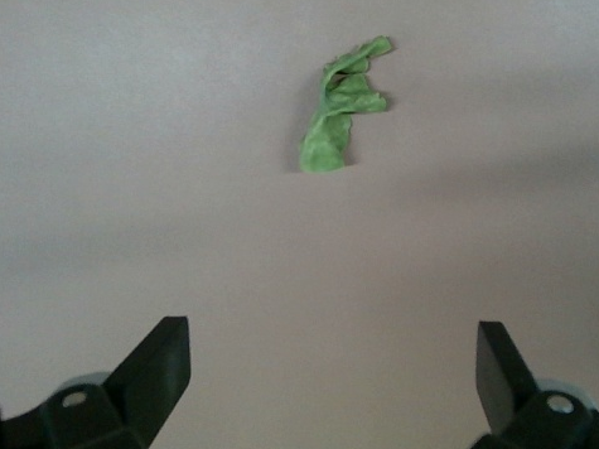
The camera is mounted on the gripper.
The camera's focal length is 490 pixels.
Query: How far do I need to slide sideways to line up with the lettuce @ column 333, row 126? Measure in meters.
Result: left: 0.018
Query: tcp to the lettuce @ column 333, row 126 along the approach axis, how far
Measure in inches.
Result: 11.3
